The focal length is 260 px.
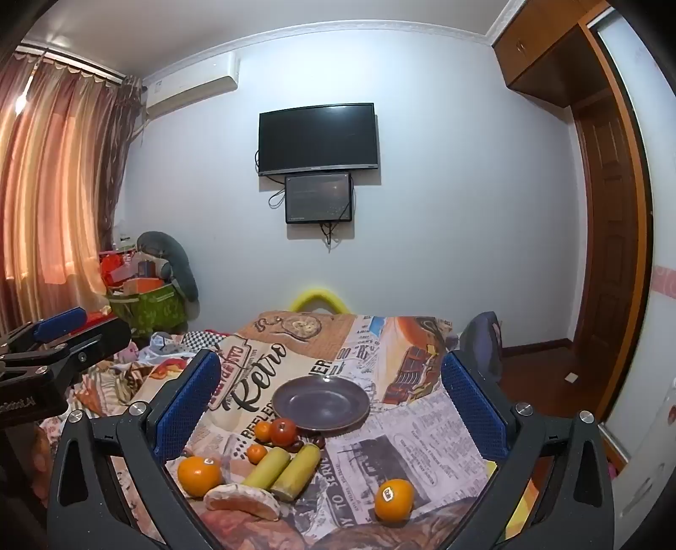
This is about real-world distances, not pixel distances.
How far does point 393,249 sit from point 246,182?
3.385 ft

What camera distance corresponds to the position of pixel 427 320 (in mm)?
856

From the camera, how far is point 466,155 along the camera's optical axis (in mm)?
1376

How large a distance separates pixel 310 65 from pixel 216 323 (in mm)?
1964

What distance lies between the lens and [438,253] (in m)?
1.518

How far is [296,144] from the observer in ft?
4.647

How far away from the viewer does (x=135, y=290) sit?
129.2 centimetres

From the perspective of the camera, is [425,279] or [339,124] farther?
[425,279]

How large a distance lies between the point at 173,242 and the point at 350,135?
4.418ft

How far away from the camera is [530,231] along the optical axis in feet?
4.625

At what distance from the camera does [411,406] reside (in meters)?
0.469

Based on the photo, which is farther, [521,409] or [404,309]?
[404,309]

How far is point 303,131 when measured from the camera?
1.398m

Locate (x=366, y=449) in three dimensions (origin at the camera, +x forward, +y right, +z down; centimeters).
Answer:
(37.1, 6.1, 28.5)

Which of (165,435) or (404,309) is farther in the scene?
(404,309)

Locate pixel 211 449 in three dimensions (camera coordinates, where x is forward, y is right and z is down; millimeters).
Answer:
(345, -203, 289)

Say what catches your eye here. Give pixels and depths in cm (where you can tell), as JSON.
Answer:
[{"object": "pale flat bun", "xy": [241, 501]}, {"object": "red tomato", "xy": [282, 430], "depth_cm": 36.9}, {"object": "dark purple plate", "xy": [321, 401], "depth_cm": 50.5}]

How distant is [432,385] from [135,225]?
2291 millimetres
